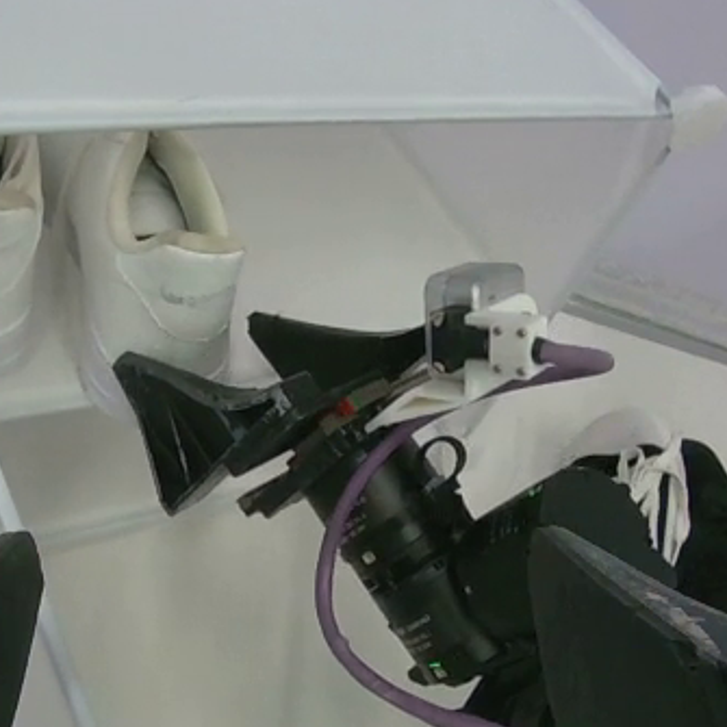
The white sneaker at (152, 246) lies ahead of the gripper tips, along the gripper axis, by 0.226 m.
The sideways correction needed to align the end effector with the white sneaker at (152, 246) is 0.058 m left.
